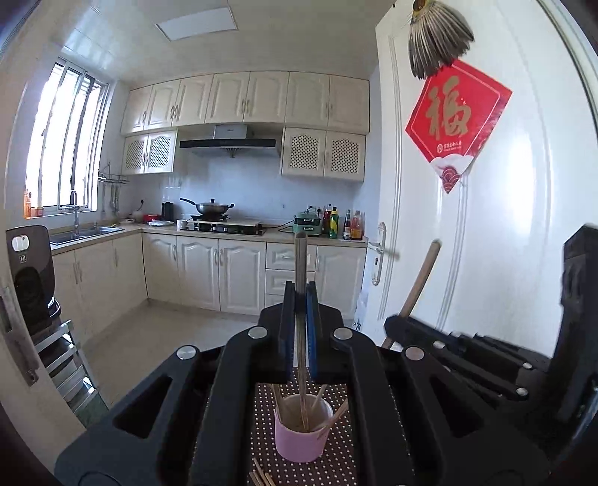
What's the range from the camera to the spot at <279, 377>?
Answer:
Measured from the camera, the spot at <279, 377> is 0.06 m away.
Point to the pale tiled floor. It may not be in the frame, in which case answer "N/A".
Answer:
<168, 329>
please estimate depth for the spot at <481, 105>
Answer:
The spot at <481, 105> lies at roughly 0.33 m from the camera.
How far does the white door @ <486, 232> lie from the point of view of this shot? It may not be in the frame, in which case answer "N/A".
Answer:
The z-distance from the camera to the white door @ <486, 232> is 0.37 m.
